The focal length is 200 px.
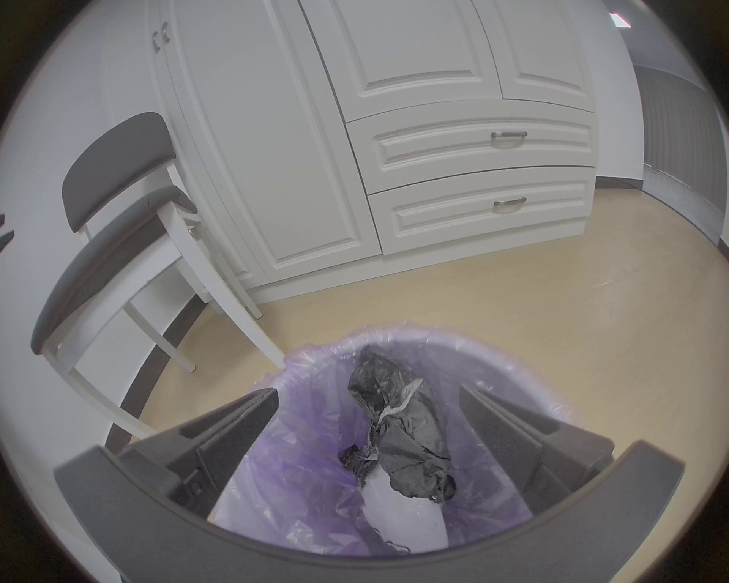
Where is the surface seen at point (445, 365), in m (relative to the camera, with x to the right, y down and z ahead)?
(0.057, 0.051, 0.127)

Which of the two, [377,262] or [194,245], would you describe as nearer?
[194,245]

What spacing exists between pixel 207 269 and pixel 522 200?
0.74m

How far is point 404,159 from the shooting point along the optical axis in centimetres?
41.3

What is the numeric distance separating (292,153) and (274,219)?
18.8cm

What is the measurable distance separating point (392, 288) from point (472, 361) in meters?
0.48

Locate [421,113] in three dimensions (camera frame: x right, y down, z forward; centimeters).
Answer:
(12.9, -40.4, 34.2)

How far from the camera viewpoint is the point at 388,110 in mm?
343

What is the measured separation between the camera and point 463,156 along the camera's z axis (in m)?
0.40

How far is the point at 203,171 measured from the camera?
405 mm

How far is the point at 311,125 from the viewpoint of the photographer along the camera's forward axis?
364 millimetres

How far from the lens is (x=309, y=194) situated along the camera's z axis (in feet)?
1.55

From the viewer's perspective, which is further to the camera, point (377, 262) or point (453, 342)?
point (377, 262)

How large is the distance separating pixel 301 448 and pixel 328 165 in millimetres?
531

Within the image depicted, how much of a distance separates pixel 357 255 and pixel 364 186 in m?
0.20

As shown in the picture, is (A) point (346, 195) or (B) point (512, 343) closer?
(B) point (512, 343)

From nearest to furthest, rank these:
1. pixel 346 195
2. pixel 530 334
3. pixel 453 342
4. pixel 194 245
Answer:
1. pixel 453 342
2. pixel 194 245
3. pixel 530 334
4. pixel 346 195

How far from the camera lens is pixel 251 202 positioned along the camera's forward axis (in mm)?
478

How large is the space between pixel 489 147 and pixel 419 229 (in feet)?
0.95

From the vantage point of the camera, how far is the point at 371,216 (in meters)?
0.51

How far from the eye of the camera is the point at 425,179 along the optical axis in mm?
440

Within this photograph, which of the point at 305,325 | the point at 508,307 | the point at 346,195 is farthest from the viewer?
the point at 305,325

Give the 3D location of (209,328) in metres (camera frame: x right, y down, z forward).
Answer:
(-0.685, 0.160, 0.726)
